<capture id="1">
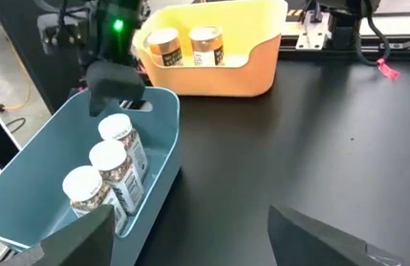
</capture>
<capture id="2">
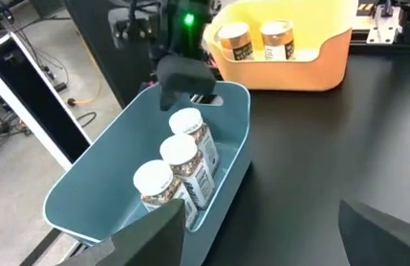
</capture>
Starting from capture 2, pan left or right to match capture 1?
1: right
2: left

1

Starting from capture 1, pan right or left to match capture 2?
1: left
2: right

1

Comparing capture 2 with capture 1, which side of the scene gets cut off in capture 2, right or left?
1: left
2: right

2

